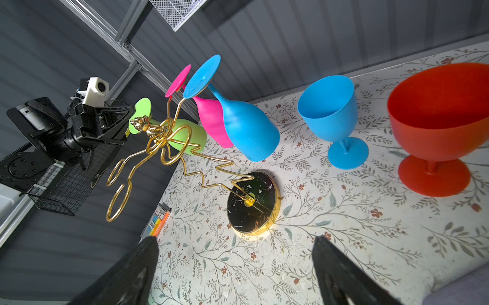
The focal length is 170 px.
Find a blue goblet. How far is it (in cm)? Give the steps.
Location: (326, 105)
Endpoints: (321, 79), (342, 169)
Apparent size = √((342 − 321)² + (169 − 79)²) = 92 px
Actual size ≈ 18.4 cm
Distance = focal length × actual size ÷ apparent size = 170 × 18.4 ÷ 92 = 34.0 cm
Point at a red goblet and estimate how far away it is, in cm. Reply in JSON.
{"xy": [438, 103], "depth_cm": 21.2}
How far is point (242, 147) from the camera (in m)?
0.306
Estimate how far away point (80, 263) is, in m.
0.633
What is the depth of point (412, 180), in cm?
28.0
